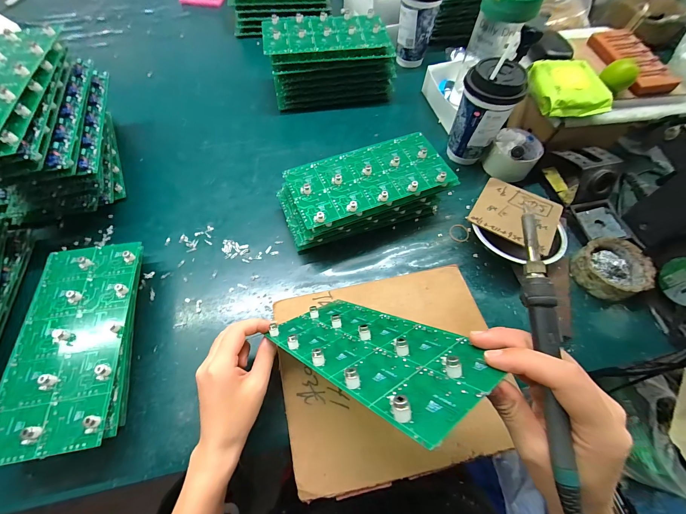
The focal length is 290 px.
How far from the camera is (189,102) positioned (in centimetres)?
61.7

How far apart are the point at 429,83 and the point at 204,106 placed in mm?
475

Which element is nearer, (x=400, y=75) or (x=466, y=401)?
(x=466, y=401)

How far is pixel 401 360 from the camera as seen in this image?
0.22 meters

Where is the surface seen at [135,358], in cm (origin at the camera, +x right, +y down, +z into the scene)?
(-25.6, 12.4, 35.8)

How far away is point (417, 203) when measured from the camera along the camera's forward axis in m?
0.45

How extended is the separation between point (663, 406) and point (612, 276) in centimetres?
31.3

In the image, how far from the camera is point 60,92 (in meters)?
0.40

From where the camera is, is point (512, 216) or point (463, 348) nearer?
point (463, 348)

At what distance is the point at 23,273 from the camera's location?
403mm

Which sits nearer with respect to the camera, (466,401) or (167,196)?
(466,401)

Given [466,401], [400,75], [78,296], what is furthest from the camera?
[400,75]

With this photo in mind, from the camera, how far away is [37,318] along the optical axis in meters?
0.33

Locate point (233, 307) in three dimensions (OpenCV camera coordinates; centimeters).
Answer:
(-14.9, 6.9, 39.7)

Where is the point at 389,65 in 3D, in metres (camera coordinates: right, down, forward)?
(0.093, -0.385, 0.583)

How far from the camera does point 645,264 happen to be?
41.2 cm

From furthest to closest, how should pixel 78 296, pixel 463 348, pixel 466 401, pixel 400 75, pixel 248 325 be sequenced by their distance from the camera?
pixel 400 75
pixel 78 296
pixel 248 325
pixel 463 348
pixel 466 401

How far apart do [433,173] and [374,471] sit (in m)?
0.38

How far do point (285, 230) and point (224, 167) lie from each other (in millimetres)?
186

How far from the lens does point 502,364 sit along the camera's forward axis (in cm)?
18.5

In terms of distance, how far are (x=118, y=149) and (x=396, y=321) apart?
0.59 m

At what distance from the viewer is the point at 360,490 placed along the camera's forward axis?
286 mm

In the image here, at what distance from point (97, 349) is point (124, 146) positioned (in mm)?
412
